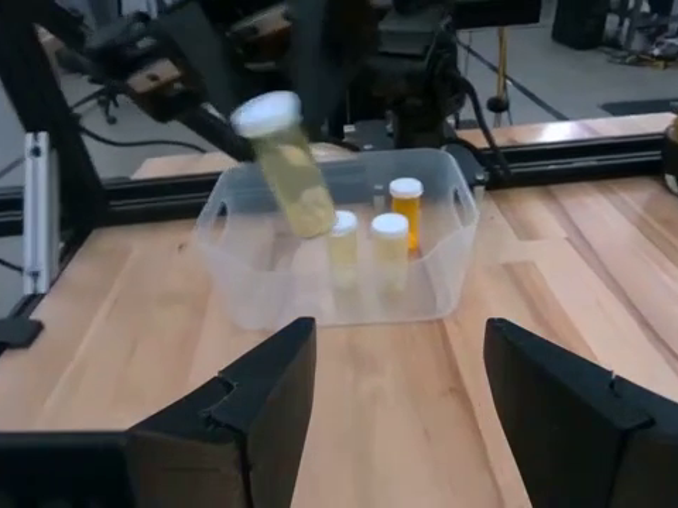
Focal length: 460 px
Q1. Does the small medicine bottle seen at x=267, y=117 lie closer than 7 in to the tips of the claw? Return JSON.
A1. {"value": true}

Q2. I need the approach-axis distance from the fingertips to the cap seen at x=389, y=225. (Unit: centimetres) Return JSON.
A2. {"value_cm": 22.5}

